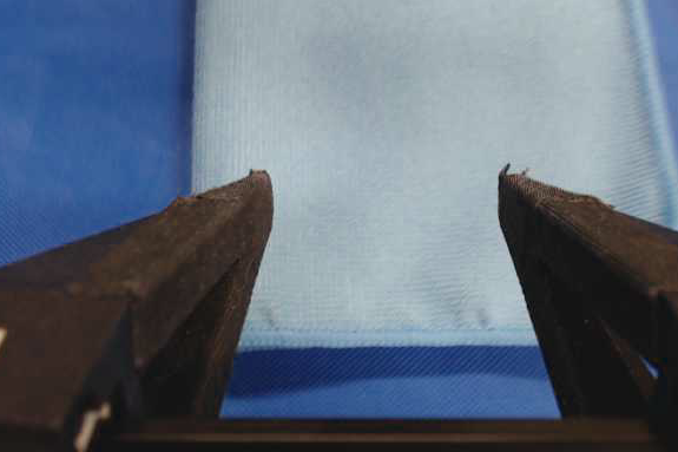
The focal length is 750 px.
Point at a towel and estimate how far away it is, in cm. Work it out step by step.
Location: (425, 99)
Edges: (195, 116), (649, 116)
Size in the image = 649 − 195 = 454 px
True size ≈ 14.7 cm
Depth = focal length × true size ÷ size in the image = 750 × 14.7 ÷ 454 = 24.3 cm
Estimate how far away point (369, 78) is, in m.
0.247
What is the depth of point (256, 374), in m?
0.224
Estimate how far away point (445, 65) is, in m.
0.245
